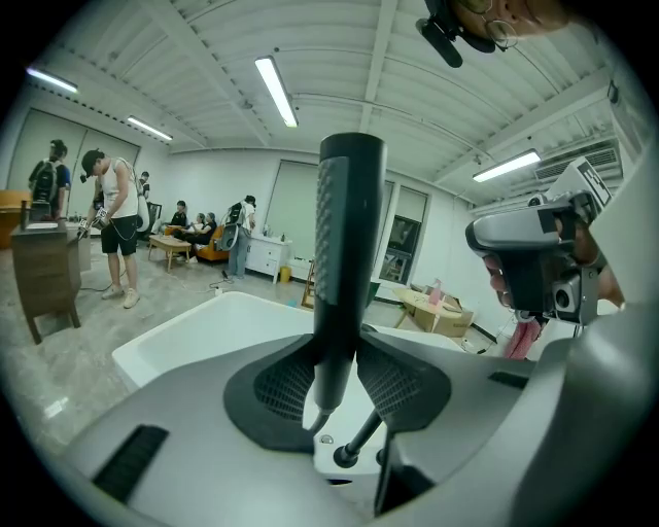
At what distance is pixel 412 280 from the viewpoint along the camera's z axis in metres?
3.068

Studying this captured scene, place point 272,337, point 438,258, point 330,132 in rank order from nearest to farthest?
point 272,337, point 330,132, point 438,258

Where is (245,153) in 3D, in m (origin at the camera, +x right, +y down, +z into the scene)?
(-1.964, -2.480, 2.876)

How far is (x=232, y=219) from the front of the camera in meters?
2.250

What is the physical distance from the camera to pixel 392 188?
2.989 m

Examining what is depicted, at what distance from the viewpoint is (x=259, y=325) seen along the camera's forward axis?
84.2cm

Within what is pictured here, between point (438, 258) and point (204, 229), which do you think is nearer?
point (204, 229)

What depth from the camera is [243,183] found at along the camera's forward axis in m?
2.969

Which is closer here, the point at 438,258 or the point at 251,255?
the point at 251,255

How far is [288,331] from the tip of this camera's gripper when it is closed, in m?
0.862

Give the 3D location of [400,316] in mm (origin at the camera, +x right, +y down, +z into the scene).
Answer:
(1243, 994, 2584)

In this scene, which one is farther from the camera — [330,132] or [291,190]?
[291,190]

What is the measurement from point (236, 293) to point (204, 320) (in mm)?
274

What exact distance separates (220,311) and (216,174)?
3851 mm

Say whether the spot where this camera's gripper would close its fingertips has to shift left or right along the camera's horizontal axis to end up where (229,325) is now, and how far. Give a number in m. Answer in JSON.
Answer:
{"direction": "left", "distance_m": 0.590}

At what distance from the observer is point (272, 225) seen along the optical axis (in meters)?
3.161

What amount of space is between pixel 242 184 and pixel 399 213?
137.00 inches

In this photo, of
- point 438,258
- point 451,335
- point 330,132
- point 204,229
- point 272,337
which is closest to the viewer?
point 272,337

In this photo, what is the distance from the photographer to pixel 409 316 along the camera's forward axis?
8.585ft

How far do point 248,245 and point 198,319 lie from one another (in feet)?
7.530

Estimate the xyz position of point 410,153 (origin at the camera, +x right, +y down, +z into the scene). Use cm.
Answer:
(140.3, -191.6, 225.2)

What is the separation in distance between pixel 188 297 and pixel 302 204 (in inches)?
101.39

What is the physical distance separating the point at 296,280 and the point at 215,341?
250.6 centimetres

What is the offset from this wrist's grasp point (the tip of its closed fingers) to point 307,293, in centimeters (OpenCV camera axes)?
(-34.3, 40.1, 202.9)

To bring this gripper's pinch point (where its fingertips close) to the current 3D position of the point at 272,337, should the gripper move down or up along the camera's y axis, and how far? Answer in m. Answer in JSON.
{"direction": "down", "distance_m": 0.398}

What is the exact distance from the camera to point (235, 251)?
237.5 centimetres

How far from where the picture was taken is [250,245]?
259.1cm
